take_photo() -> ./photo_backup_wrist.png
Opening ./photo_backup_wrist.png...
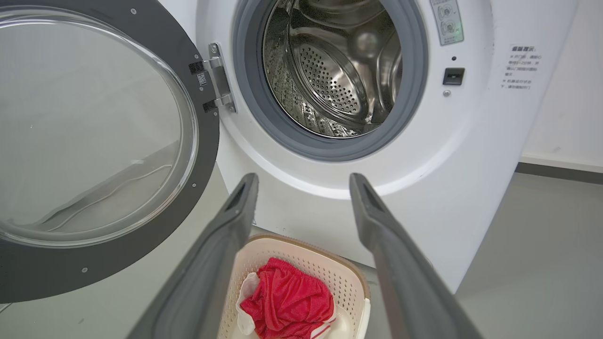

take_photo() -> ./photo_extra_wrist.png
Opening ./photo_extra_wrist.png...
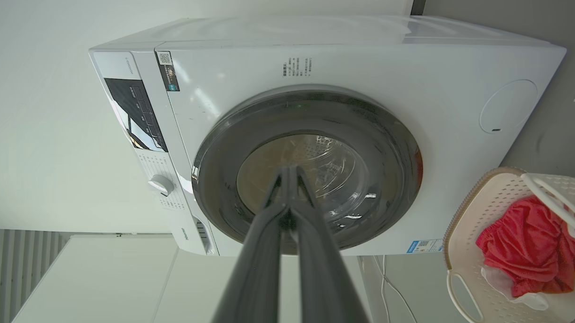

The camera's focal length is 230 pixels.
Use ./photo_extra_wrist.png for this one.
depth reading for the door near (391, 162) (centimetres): 46.4
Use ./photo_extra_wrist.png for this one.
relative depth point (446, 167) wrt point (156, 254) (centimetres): -95.6
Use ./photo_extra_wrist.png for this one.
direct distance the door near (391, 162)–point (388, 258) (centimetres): 96.4
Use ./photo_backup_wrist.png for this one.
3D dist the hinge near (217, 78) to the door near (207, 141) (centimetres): 13.3
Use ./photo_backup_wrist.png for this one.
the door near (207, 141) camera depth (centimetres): 49.5
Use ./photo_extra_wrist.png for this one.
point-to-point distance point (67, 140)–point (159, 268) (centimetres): 87.3
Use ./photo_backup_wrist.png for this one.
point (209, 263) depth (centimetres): 7.0
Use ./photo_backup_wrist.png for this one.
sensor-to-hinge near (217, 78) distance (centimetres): 47.9
